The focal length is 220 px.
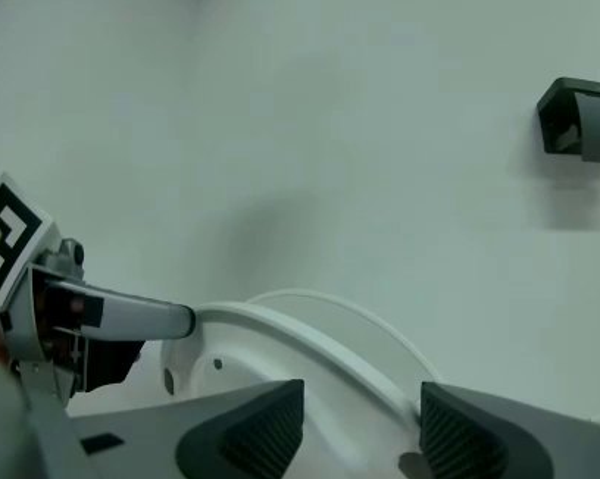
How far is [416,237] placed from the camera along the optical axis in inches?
14.90

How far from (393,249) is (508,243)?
0.219m

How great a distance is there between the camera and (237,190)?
641mm

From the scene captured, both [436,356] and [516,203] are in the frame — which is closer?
[516,203]

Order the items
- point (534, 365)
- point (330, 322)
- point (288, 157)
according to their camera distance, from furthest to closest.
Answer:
point (288, 157), point (534, 365), point (330, 322)

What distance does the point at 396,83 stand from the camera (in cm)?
38.3

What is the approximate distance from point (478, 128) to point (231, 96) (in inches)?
26.09

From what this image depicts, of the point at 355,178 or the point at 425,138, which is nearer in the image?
the point at 425,138

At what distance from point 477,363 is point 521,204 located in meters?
0.332

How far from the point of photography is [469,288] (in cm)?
32.1

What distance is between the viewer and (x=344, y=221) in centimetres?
46.3

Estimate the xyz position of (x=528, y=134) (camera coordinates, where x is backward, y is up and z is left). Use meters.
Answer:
(-0.247, 0.212, -0.378)

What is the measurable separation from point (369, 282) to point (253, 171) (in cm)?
41.2

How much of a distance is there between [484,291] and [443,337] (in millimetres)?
127

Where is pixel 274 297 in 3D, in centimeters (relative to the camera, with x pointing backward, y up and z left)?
(-22.4, -5.8, 2.7)

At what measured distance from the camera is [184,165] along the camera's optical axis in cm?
80.0

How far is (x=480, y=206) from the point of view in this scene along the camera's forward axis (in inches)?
12.15

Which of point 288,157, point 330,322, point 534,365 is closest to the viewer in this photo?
point 330,322

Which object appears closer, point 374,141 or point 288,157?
point 374,141

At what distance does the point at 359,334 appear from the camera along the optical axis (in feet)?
0.545

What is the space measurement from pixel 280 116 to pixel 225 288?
51.4 centimetres

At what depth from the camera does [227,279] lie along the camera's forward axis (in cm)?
70.1

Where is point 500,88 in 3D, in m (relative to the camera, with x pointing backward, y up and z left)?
(-0.268, 0.303, -0.336)
